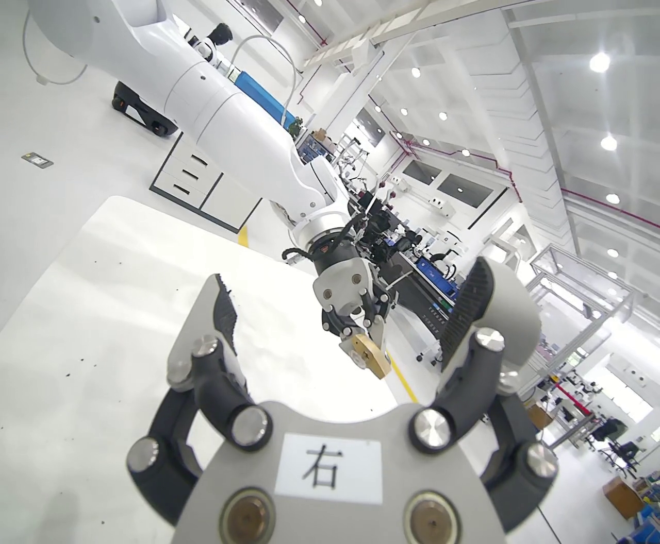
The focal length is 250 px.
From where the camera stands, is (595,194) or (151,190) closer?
(151,190)

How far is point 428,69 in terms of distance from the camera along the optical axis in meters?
4.259

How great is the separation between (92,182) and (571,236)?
7193 mm

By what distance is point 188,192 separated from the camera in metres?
2.019

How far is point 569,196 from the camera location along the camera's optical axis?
14.013 feet

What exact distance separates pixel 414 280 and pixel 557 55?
3.176 meters

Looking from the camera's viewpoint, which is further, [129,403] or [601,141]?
[601,141]

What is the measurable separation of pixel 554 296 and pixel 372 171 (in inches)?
167.01

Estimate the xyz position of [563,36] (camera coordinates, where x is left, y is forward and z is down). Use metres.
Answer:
(-2.454, 2.370, -2.457)

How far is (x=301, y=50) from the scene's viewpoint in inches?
211.61

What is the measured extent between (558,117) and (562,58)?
933mm

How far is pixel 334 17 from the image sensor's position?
15.716 feet

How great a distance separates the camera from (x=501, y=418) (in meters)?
0.071

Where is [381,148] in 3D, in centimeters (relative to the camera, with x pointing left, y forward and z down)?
(-108.3, 587.5, -272.6)

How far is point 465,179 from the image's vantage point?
5790 millimetres

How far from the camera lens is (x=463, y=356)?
7.5 centimetres

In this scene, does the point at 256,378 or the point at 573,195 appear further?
the point at 573,195

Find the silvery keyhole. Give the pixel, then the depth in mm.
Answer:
(361, 355), 236 mm
